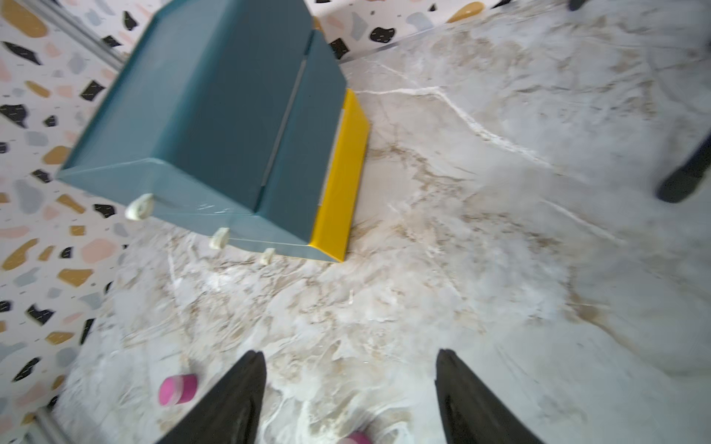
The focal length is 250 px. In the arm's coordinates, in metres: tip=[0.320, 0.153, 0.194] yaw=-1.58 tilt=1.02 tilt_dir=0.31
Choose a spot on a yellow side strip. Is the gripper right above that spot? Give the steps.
Yellow side strip: at (331, 225)
Going straight down, the gripper lands at: (436, 360)
Gap right in the picture ≈ -0.087 m
Gap up in the picture ≈ 0.127 m
Picture right, in the arm's axes = (cos(yaw), sin(yaw)) = (cos(-1.58), sin(-1.58)) = (-0.009, -1.000)
Picture up, in the arm's axes = (-sin(yaw), cos(yaw)) = (1.000, -0.009)
Move = gap right * picture right + gap up * picture up = -0.087 * (-0.009, -1.000) + 0.127 * (1.000, -0.009) = (0.128, 0.086) m
New position = tip + move = (0.320, 0.153) + (0.128, 0.086) = (0.448, 0.239) m
Distance to move = sqrt(0.128^2 + 0.086^2) = 0.154 m
Lined up (within 0.02 m)? 0.154 >= 0.02, so no
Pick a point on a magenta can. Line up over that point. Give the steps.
Magenta can: at (179, 387)
Going straight down, the gripper lands at: (436, 360)
Gap right in the picture ≈ -0.335 m
Gap up in the picture ≈ -0.033 m
Picture right, in the arm's axes = (cos(yaw), sin(yaw)) = (cos(-1.58), sin(-1.58)) = (-0.009, -1.000)
Picture up, in the arm's axes = (-sin(yaw), cos(yaw)) = (1.000, -0.009)
Move = gap right * picture right + gap up * picture up = -0.335 * (-0.009, -1.000) + (-0.033) * (1.000, -0.009) = (-0.030, 0.335) m
New position = tip + move = (0.320, 0.153) + (-0.030, 0.335) = (0.290, 0.488) m
Distance to move = sqrt((-0.030)^2 + 0.335^2) = 0.336 m
Lined up before the move (within 0.02 m)? 0.336 >= 0.02, so no
